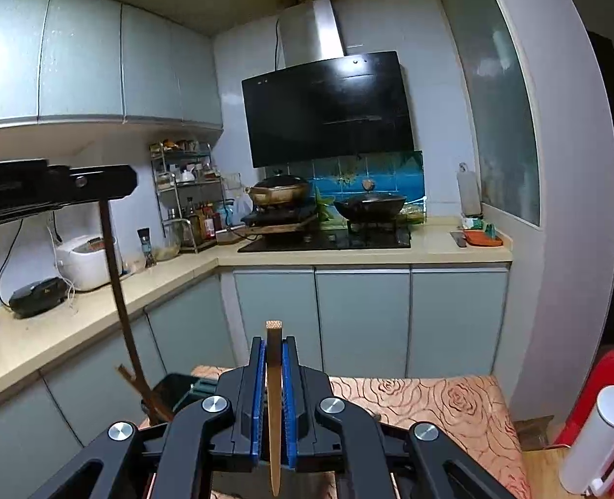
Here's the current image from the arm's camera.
pixel (x=343, y=331) vs pixel (x=74, y=425) closest = Pixel (x=74, y=425)
pixel (x=139, y=208) vs pixel (x=451, y=371) closest = Pixel (x=451, y=371)
pixel (x=371, y=49) vs pixel (x=96, y=138) closest = Pixel (x=96, y=138)
distance camera to pixel (x=165, y=149) = 53 inches
pixel (x=74, y=425) to pixel (x=371, y=49) straight line = 79 inches
distance between pixel (x=165, y=149) and pixel (x=343, y=331) = 48 inches
